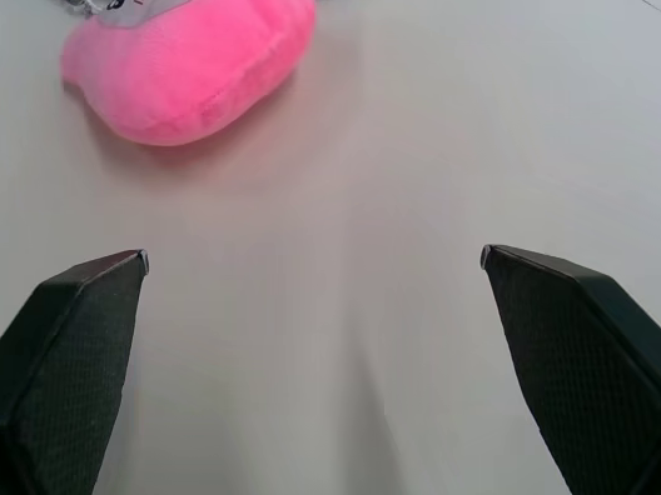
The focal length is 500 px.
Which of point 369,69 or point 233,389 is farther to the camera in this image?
point 369,69

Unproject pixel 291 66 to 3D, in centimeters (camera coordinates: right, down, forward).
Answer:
(-1.6, -7.2, 19.3)

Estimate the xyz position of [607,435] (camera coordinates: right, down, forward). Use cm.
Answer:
(3.6, 2.5, 6.7)

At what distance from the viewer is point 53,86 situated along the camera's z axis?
8.27 inches

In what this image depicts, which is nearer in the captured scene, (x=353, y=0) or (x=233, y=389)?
(x=233, y=389)

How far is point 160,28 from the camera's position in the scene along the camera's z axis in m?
0.162

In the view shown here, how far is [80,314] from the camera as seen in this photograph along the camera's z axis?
0.223 feet

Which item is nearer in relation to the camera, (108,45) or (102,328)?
(102,328)

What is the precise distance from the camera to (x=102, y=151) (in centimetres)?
19.7

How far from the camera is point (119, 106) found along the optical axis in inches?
6.46

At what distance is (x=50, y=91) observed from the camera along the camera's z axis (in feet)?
0.686

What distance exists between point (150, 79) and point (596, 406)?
0.509ft

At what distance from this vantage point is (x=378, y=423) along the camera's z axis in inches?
6.06

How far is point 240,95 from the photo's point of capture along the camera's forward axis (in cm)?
17.6

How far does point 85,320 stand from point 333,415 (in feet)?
0.332

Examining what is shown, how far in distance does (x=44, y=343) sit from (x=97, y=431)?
0.020 m

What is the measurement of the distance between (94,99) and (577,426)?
0.174 metres

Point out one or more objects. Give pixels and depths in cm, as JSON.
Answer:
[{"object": "pink plush toy", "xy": [199, 53], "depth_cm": 16.5}]
